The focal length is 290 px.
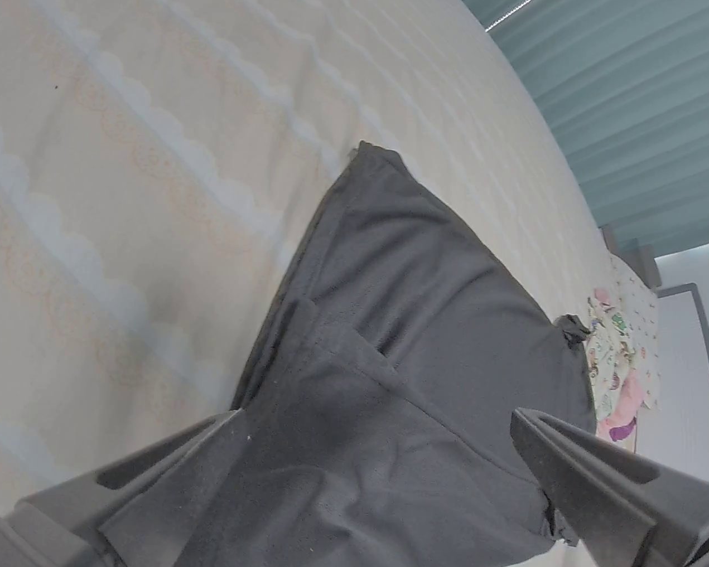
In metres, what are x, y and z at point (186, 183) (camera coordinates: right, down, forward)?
(-0.087, -0.050, 0.134)

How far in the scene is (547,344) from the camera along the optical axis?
0.35 metres

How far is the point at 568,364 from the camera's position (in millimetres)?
387

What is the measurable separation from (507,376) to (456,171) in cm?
23.1

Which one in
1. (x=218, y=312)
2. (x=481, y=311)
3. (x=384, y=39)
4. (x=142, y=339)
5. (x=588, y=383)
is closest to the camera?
(x=142, y=339)

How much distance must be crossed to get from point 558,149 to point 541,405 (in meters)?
1.07

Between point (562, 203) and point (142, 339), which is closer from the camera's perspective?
point (142, 339)

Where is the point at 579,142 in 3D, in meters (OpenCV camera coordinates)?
(1.174, -0.744, 1.167)

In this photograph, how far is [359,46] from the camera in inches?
10.02

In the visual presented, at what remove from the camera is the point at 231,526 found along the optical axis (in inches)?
3.93

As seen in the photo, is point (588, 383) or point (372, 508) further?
point (588, 383)

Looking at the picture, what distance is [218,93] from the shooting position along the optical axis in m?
0.15

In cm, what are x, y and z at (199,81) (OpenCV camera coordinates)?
(-9.8, -12.4, 14.6)

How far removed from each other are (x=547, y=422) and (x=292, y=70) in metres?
0.26

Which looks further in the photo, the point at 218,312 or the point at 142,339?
the point at 218,312

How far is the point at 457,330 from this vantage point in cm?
23.2

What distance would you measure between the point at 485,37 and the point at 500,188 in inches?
32.19

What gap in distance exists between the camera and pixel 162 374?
0.11 metres

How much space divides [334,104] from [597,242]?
1.26 m

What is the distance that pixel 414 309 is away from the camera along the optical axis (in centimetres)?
20.3

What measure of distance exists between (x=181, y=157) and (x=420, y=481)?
241 millimetres

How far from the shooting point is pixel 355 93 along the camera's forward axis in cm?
22.8

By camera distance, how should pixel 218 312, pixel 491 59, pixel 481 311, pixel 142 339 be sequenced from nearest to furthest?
pixel 142 339
pixel 218 312
pixel 481 311
pixel 491 59
